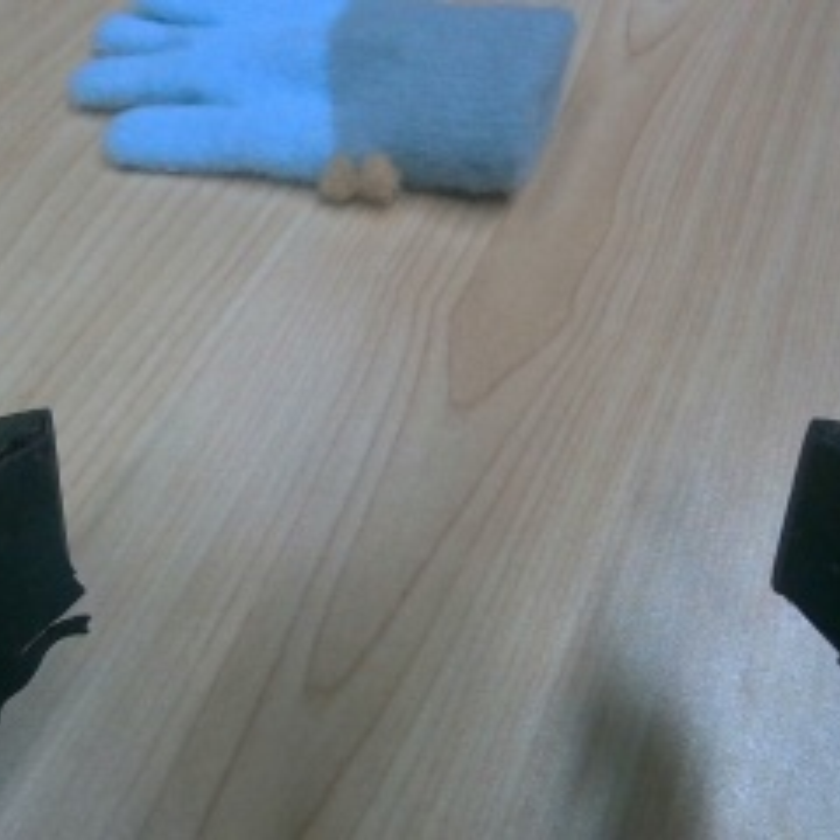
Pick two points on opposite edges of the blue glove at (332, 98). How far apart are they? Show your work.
Physical span ≈ 12.5 cm
Edge pixels: (75, 98), (554, 98)
Span in the image = 554 − 75 = 479 px
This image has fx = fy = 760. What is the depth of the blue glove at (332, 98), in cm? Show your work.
Depth = focal length × physical span / span in the image = 760 × 12.5 / 479 = 19.8 cm
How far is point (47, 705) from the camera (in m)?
0.118
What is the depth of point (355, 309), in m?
0.161
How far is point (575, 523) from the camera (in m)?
0.131
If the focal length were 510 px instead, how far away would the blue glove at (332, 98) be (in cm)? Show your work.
Depth = focal length × physical span / span in the image = 510 × 12.5 / 479 = 13.3 cm
